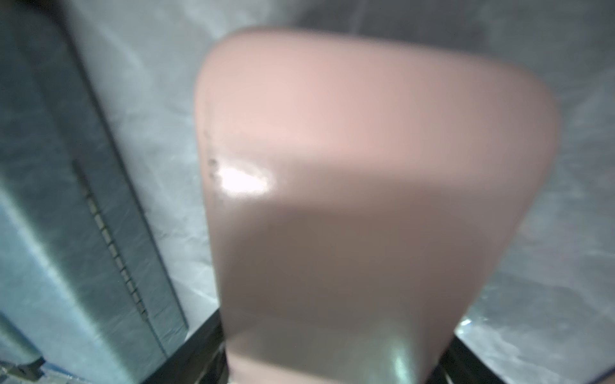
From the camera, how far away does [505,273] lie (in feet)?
0.268

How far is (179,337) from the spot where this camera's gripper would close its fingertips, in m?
0.092

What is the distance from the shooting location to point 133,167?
8.9 cm

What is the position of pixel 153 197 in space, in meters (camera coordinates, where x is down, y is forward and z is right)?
(0.004, 0.095, -0.071)

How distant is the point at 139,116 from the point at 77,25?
0.028 metres

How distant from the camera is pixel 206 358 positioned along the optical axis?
0.251ft

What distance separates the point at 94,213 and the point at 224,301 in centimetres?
5.8

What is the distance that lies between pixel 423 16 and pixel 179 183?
0.322ft

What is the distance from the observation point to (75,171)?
0.070m

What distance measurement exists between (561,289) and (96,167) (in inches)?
6.85

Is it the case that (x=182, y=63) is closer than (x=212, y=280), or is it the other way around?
(x=182, y=63)

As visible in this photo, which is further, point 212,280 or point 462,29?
point 212,280

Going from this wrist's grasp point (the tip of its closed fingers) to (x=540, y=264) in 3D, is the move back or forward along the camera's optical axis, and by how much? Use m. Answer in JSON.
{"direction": "back", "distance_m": 0.018}

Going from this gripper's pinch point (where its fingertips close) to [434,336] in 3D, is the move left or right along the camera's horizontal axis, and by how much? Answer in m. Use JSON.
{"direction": "right", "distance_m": 0.032}

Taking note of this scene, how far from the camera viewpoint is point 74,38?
70mm

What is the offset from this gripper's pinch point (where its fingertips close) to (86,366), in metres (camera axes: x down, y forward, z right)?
(0.027, 0.006, -0.107)

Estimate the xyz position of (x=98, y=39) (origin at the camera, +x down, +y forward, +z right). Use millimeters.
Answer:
(-45, 69, -69)

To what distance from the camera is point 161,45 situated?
67 mm

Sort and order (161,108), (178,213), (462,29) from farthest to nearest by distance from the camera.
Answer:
(178,213), (161,108), (462,29)

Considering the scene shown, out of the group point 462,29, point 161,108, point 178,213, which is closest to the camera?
point 462,29

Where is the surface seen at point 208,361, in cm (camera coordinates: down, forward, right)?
(5.8, 7.7, -3.8)

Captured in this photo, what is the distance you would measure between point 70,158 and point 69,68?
1.01 inches

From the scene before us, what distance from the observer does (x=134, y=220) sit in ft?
0.302

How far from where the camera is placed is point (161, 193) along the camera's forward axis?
93mm

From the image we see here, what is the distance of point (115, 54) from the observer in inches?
2.76

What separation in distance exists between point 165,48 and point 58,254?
71 millimetres

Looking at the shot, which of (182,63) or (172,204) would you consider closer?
(182,63)
